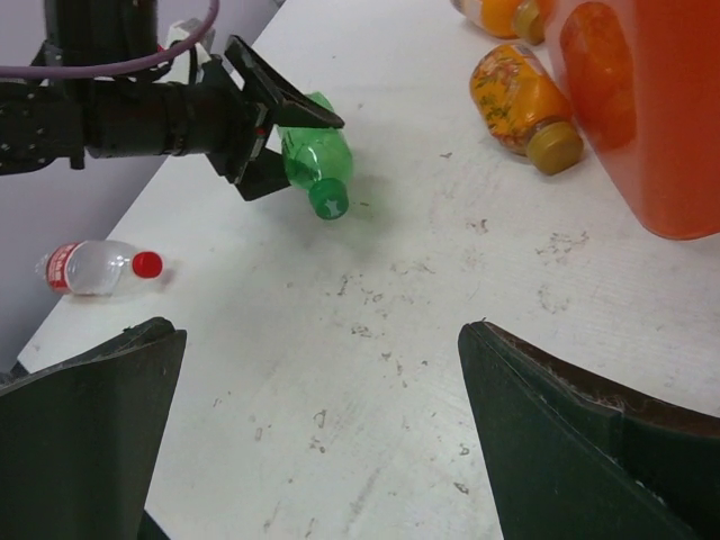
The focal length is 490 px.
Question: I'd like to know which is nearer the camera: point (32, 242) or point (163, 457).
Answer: Point (163, 457).

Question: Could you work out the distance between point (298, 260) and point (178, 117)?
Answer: Just about 18.6 centimetres.

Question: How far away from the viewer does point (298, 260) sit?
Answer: The depth is 49.3 centimetres.

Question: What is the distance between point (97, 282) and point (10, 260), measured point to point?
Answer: Roughly 14.4 centimetres.

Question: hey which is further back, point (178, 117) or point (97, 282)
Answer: I'd go with point (97, 282).

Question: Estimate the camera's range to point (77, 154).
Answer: Maybe 31.4 centimetres.

